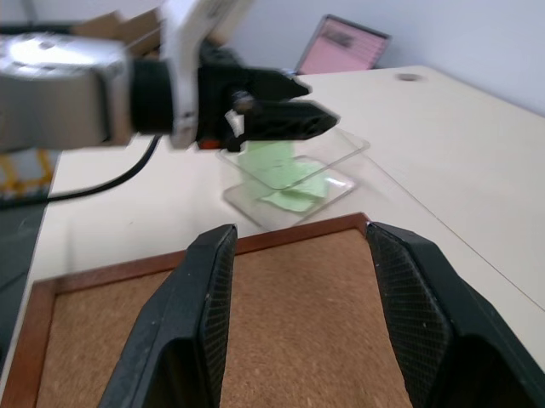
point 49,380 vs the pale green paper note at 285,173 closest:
point 49,380
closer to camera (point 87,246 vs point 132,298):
point 132,298
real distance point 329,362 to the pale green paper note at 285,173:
22 cm
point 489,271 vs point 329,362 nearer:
point 329,362
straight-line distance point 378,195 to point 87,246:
31 cm
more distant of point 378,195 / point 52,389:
point 378,195
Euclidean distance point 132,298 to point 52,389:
7 cm
